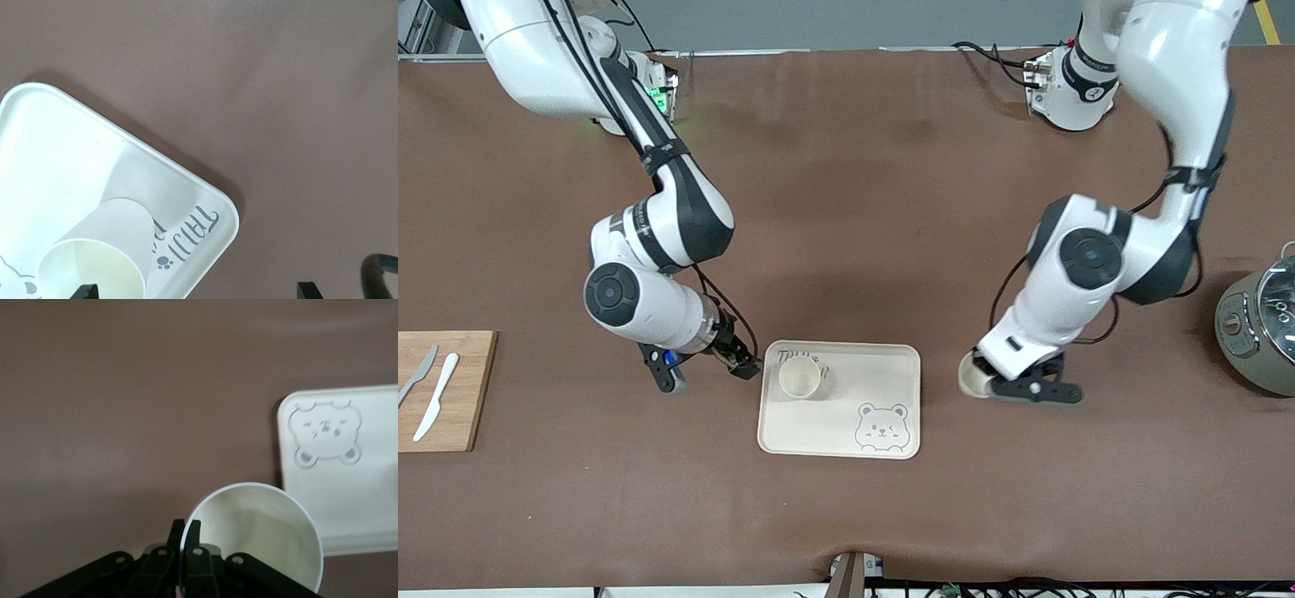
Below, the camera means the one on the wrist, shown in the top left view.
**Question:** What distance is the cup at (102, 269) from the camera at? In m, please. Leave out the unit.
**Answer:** 0.286

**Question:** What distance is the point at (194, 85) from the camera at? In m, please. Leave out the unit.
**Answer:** 0.269

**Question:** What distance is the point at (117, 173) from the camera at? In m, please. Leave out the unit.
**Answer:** 0.295

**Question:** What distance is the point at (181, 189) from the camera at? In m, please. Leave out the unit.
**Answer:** 0.294

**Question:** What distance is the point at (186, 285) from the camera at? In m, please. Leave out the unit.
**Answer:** 0.319

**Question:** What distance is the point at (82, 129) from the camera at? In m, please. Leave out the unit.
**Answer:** 0.285

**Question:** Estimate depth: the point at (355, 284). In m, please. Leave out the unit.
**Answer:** 0.311

